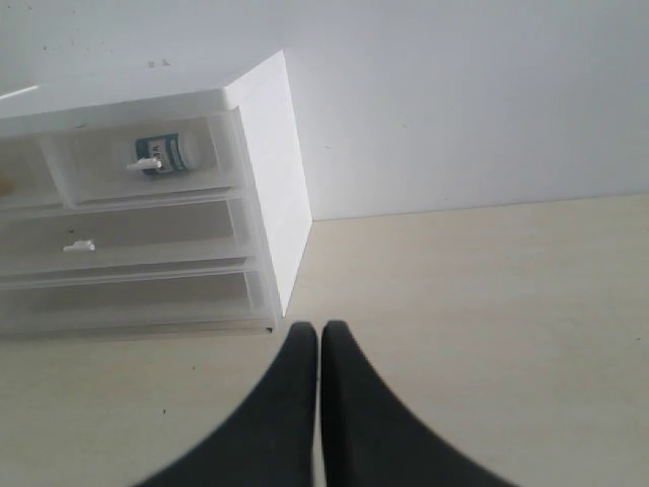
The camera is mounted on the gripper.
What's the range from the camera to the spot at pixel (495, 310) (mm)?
About 466 millimeters from the camera.
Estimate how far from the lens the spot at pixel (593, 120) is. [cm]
The spot at pixel (593, 120) sits about 60.3 centimeters away.
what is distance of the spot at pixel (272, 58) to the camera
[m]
That's 0.552 meters.
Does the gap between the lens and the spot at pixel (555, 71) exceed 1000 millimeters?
no
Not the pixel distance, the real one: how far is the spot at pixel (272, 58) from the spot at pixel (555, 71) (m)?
My estimate is 0.326 meters.
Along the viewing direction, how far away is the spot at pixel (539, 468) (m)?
The depth is 0.315 meters.
